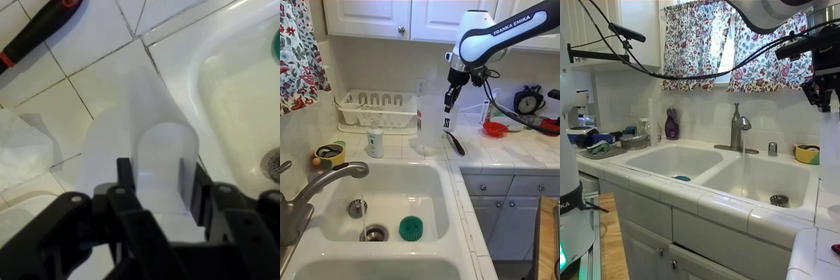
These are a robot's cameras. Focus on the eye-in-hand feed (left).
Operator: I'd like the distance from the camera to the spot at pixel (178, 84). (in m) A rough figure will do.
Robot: About 0.40 m.
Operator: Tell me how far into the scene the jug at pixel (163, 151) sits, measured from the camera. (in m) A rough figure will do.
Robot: Roughly 0.15 m from the viewpoint.
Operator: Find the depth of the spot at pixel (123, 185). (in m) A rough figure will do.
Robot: 0.13 m, roughly.
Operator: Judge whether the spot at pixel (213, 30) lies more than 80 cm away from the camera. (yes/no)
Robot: No.
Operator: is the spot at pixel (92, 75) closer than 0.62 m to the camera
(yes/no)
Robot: Yes.
